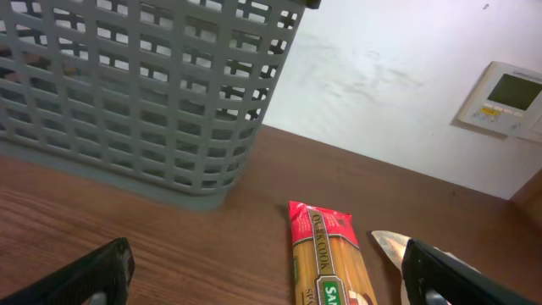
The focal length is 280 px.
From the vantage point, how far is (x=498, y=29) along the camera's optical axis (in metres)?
0.486

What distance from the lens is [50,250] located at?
251mm

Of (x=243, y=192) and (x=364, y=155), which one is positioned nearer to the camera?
(x=243, y=192)

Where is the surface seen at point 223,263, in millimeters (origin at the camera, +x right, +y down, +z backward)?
(-48, 118, -288)

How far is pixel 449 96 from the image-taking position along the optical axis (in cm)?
55.1

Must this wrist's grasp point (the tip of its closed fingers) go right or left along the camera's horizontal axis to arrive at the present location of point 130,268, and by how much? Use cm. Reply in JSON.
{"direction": "left", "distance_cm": 4.8}

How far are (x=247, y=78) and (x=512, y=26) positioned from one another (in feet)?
1.751

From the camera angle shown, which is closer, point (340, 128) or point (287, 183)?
point (287, 183)

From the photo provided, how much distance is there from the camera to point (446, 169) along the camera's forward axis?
24.66 inches

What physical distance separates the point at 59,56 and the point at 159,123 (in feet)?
0.325

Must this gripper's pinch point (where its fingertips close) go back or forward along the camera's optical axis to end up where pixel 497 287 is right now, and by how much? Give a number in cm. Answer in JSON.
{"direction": "back", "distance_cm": 3.2}

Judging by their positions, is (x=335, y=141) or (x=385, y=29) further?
(x=335, y=141)

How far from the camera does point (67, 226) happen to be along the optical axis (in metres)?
0.276

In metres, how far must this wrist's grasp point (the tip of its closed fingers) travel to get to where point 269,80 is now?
0.188

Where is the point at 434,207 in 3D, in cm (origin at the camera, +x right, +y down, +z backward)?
(31.1, 10.6, -51.3)

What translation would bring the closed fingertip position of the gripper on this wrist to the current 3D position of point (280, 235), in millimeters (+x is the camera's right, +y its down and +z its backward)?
(16, 70, -252)

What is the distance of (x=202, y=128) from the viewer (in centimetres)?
26.2

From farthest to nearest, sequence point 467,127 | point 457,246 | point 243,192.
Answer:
1. point 467,127
2. point 457,246
3. point 243,192

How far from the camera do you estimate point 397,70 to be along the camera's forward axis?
54.2 centimetres

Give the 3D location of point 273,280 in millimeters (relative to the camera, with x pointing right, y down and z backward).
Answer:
(6, 136, -287)

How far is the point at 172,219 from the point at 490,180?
27.30 inches

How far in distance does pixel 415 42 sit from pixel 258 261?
484 mm

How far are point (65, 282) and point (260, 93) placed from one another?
227mm

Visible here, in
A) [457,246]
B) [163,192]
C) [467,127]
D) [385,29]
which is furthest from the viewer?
[467,127]

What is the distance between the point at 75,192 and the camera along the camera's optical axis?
0.315 metres

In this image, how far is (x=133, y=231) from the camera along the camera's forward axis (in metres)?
0.293
